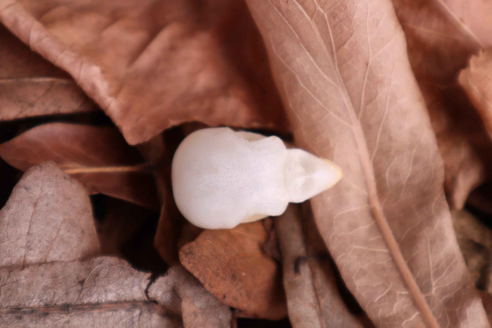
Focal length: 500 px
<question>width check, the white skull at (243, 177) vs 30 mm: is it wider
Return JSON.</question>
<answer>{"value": false}</answer>
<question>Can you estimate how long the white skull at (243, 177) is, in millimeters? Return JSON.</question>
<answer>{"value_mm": 26}</answer>
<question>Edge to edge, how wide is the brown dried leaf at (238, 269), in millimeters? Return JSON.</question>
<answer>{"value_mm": 13}</answer>
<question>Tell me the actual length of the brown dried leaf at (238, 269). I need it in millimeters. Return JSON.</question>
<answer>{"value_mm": 18}</answer>
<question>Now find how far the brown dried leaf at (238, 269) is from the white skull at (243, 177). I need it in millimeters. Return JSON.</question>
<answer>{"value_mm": 15}</answer>
